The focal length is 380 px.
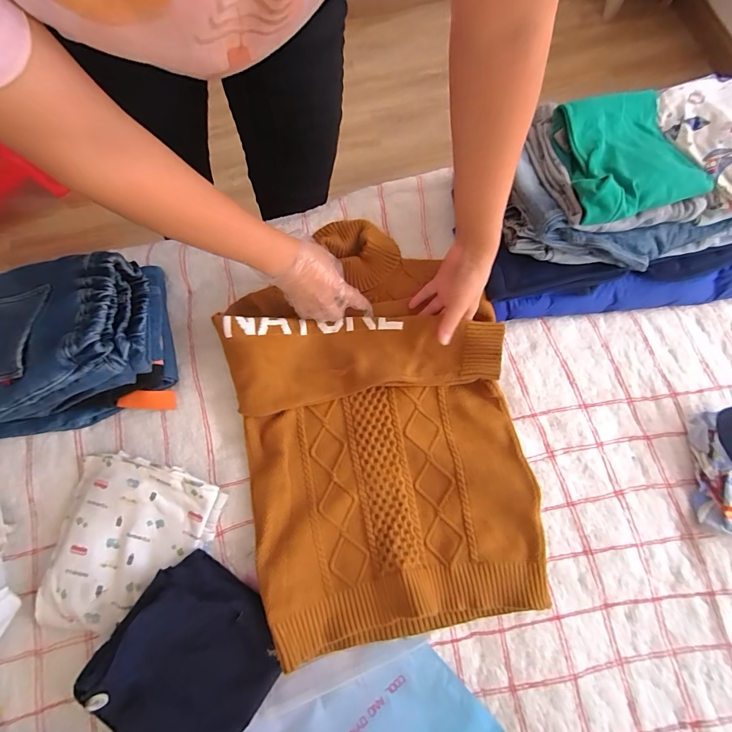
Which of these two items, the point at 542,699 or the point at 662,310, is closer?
the point at 542,699

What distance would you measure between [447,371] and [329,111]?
416 mm

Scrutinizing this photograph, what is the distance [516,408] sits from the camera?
533 millimetres

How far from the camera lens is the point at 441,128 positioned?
1303 mm

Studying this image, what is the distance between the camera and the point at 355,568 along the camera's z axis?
0.474 meters

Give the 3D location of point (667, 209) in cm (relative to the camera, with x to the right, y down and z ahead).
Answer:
(35.4, -18.4, 46.6)

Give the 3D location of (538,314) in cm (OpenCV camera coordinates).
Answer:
(24.2, -7.2, 54.9)

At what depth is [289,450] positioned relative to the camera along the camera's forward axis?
0.511 meters

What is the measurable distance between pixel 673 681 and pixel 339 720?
0.397 metres

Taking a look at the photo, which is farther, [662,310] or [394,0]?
[394,0]

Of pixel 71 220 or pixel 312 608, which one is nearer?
pixel 312 608

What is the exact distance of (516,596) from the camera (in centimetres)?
45.8

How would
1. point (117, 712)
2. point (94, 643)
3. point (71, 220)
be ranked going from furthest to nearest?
point (71, 220)
point (94, 643)
point (117, 712)

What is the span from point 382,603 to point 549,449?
0.294 meters

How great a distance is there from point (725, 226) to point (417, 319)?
39.7 centimetres

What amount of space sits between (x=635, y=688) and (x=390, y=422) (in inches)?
16.49

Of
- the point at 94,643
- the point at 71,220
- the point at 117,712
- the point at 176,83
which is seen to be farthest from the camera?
the point at 71,220

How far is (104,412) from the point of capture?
53.5cm

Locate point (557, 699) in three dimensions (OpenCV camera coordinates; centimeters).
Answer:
(22.0, 38.5, 43.9)

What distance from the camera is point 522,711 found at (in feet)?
1.434

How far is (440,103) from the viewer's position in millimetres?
1284

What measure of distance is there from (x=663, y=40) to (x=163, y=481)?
2020mm

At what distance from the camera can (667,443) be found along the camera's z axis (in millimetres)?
519
